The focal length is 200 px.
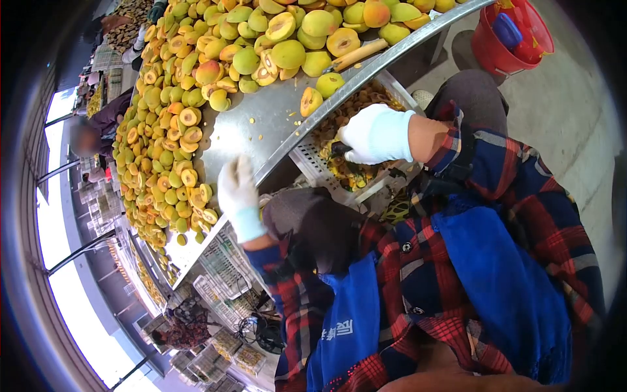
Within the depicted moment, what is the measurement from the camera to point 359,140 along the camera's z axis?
0.882ft

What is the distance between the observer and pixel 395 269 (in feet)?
0.72

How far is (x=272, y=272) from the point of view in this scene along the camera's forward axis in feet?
1.09

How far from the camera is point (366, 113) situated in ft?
0.86

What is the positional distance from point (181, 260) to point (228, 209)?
0.95 meters

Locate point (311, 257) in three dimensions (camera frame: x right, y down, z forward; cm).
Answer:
(-2.2, 11.1, 38.4)

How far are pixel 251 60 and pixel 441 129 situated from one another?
381 mm

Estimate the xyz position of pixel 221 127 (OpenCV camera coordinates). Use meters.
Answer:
(-0.290, -0.212, 0.496)

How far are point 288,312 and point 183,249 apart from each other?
35.60 inches

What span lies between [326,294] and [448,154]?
29.7 centimetres

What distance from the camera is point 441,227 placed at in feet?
0.63

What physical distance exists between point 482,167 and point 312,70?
1.105 feet

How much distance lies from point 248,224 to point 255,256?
6.0cm

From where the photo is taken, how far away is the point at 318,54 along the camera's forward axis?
1.011 feet

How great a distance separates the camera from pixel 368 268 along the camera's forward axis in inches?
9.73

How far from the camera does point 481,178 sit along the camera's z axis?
0.630 feet

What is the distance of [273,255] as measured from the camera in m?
0.33

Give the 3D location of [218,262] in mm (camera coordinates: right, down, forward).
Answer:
(-675, 392, 1125)
